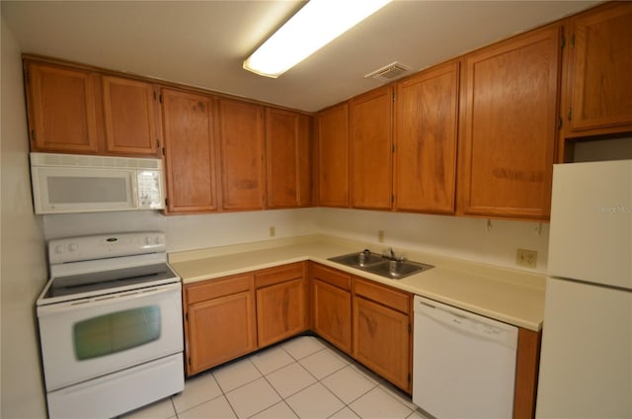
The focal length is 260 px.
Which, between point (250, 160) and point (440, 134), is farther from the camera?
point (250, 160)

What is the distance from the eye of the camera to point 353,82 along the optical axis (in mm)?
2096

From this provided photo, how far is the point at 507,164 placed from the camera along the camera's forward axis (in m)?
1.52

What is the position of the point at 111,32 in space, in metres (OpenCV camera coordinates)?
(-1.12, -0.97, 1.42)

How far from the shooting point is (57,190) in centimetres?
170

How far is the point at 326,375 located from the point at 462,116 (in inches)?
86.6

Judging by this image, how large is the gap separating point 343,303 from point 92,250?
200 centimetres

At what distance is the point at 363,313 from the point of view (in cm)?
211

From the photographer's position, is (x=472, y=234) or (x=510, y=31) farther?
(x=472, y=234)

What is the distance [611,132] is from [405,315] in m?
1.44

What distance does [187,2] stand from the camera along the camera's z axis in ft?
3.97

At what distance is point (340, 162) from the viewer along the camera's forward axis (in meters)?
2.64

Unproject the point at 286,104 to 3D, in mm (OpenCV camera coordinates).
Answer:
(-293, -1056, 2613)

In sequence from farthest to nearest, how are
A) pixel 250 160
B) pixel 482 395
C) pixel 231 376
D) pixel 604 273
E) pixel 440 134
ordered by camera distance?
pixel 250 160 → pixel 231 376 → pixel 440 134 → pixel 482 395 → pixel 604 273

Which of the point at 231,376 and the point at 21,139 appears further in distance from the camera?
the point at 231,376

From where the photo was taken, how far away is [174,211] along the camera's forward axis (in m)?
2.16

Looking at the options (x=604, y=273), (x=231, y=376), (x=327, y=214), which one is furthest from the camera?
(x=327, y=214)

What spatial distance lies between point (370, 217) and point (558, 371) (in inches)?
71.4

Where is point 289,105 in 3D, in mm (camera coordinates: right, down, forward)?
(-266, -1058, 2643)

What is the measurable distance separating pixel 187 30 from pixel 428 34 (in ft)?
4.36

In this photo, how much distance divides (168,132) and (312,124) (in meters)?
1.46

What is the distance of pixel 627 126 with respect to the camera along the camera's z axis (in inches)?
45.3

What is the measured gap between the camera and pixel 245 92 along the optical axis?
230 centimetres
